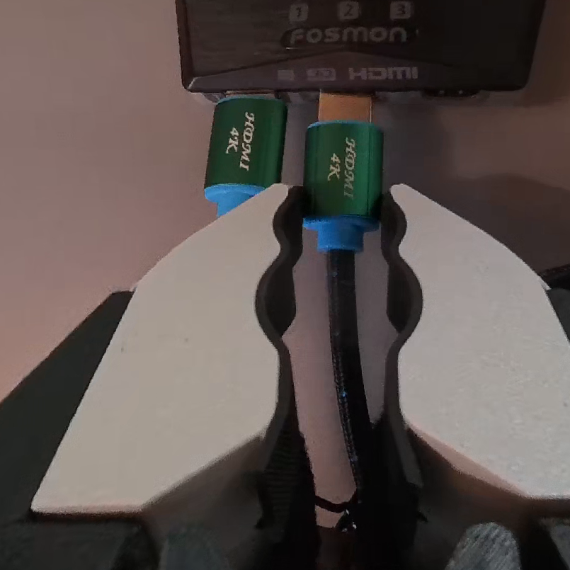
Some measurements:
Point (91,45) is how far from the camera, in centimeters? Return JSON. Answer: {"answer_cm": 19.5}
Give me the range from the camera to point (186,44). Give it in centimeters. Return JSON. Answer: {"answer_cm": 15.4}
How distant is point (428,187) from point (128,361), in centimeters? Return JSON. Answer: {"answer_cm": 10.9}
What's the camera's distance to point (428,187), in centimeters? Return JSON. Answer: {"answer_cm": 16.3}
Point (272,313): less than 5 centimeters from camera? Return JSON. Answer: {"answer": false}
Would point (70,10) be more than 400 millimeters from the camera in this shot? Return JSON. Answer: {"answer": false}
